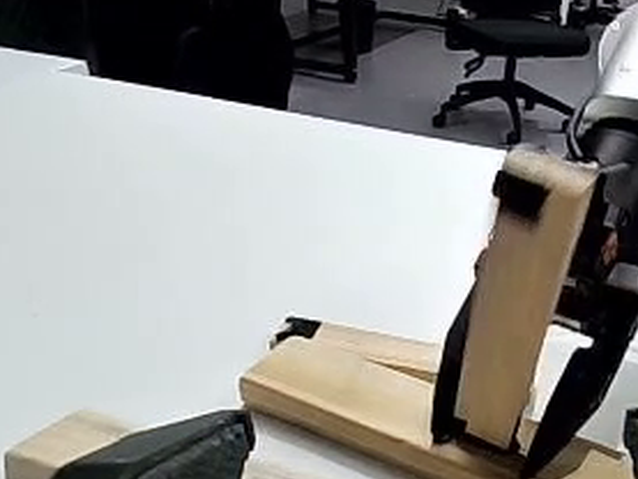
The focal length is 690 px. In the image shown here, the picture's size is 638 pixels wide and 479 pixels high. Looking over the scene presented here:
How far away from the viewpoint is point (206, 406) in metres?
0.326

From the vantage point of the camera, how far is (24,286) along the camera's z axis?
0.421 m

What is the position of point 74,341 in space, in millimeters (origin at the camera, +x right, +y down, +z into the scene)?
(-123, 54, 373)

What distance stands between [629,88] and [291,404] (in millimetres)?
195

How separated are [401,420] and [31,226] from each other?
0.308 meters

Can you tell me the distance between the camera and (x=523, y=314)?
0.783 feet

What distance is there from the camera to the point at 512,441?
26.3cm

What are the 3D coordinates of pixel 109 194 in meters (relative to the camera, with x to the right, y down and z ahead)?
(-0.147, -0.028, 0.540)

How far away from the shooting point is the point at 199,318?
393 mm

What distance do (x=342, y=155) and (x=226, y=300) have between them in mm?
253

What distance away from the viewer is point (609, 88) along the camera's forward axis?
297 millimetres

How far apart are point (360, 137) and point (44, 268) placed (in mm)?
325

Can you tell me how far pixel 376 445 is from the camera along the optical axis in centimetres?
28.5

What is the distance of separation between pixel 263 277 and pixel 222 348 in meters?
0.079

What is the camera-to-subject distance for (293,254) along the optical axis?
46.3 cm

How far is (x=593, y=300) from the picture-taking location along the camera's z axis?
0.849ft

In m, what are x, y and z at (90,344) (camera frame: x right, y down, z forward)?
(-0.115, 0.055, 0.371)

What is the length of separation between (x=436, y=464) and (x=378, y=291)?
166 mm
